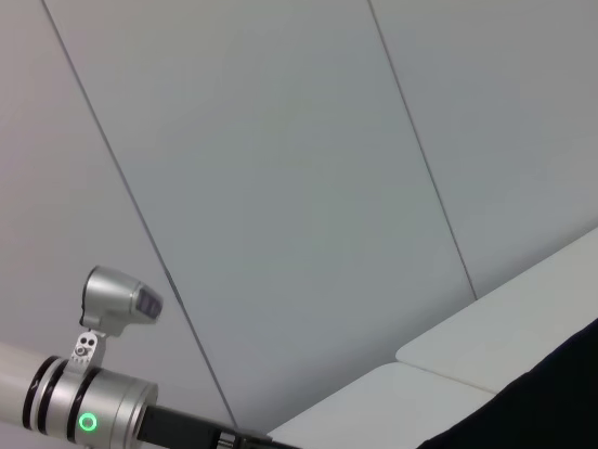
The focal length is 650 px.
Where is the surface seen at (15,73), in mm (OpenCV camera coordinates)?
(-307, -164, 727)

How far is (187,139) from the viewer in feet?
2.61

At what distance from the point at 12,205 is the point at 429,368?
508 mm

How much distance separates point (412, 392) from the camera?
73.9cm

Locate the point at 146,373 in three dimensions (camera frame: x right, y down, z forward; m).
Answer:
(-0.184, 0.180, 0.804)

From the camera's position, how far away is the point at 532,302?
2.744 feet

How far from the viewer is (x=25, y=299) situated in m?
0.75

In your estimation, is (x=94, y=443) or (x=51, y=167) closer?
(x=94, y=443)

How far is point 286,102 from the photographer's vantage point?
32.83 inches

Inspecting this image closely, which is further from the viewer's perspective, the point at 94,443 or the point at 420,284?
the point at 420,284

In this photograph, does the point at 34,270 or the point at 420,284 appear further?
the point at 420,284

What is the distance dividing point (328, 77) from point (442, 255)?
297 millimetres

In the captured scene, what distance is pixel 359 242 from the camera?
883mm

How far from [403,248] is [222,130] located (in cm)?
29.8

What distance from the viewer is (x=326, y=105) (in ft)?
2.80

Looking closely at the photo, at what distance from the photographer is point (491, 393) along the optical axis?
666mm

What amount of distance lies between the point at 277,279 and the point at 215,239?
0.10 meters

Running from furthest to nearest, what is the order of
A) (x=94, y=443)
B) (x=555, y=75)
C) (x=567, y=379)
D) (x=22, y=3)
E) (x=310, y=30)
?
(x=555, y=75) → (x=310, y=30) → (x=22, y=3) → (x=567, y=379) → (x=94, y=443)

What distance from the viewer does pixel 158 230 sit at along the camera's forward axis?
794 mm

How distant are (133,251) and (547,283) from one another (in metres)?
0.54

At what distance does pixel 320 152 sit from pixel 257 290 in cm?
19.6

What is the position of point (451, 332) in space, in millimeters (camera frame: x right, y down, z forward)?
(197, 140, 847)

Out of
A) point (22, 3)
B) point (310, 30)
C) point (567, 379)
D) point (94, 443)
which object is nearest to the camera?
point (94, 443)
